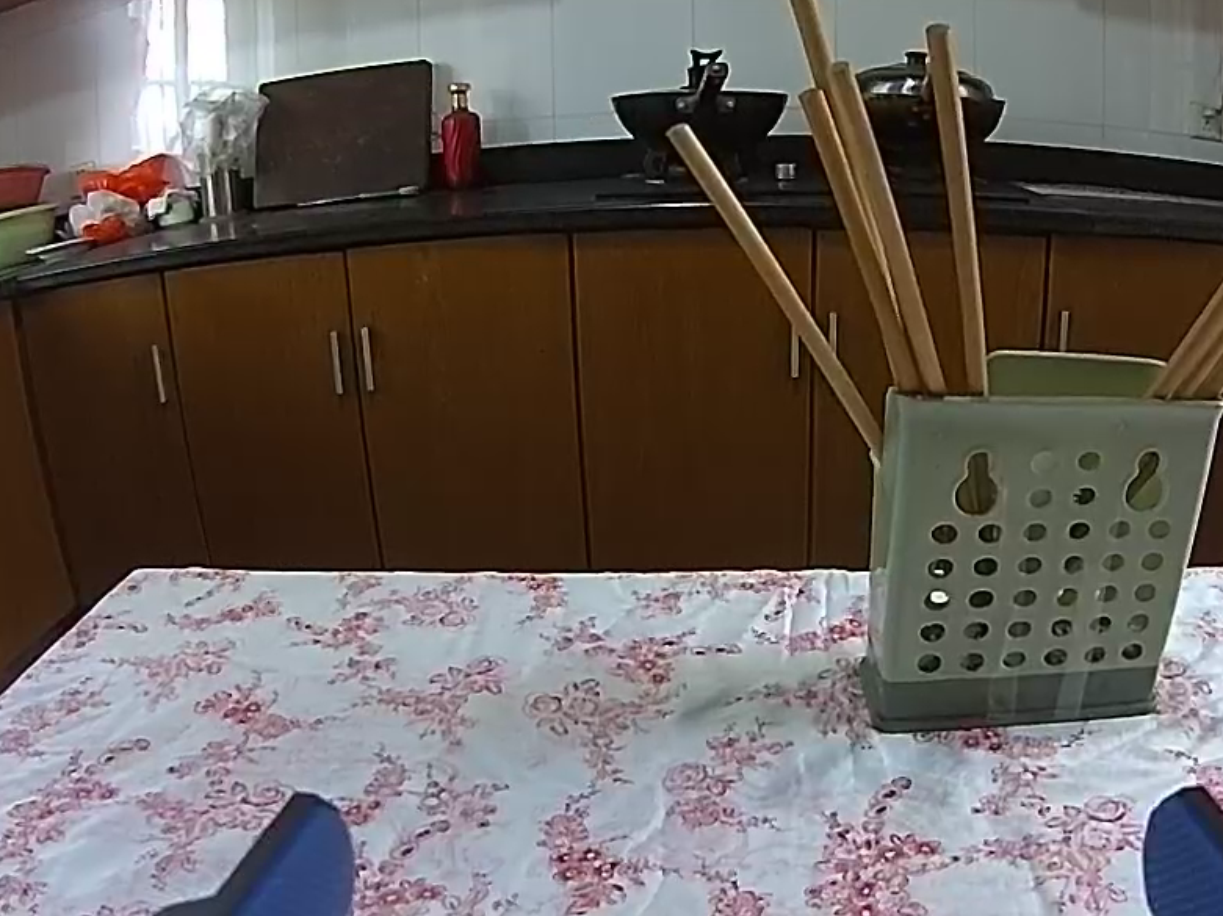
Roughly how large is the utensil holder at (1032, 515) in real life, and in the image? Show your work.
Actual size ≈ 15.1 cm
Edge pixels: (1030, 723), (1055, 354)
Size in the image = √((1055 − 1030)² + (723 − 354)²) = 370 px
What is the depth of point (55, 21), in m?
1.650
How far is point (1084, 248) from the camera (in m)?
1.399
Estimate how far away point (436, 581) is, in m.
0.494
